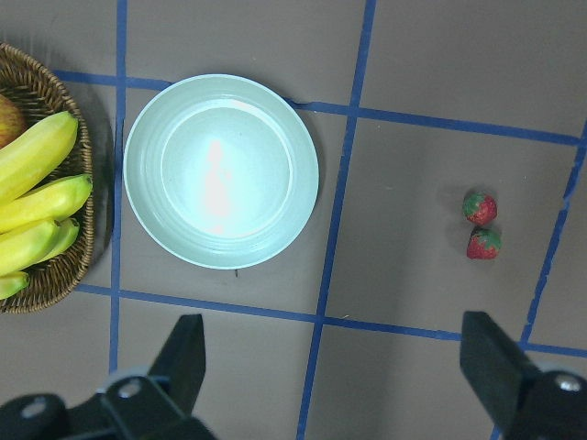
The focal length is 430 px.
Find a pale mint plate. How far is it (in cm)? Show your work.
Location: (221, 164)
Endpoints: (221, 74), (221, 268)
Apparent size = 268 - 74 = 194 px
Real size ≈ 19.5 cm
Depth = focal length · real size / apparent size = 430 · 19.5 / 194 = 43.2 cm
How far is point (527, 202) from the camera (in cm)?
45.4
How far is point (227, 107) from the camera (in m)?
0.429
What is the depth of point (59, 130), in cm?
38.8
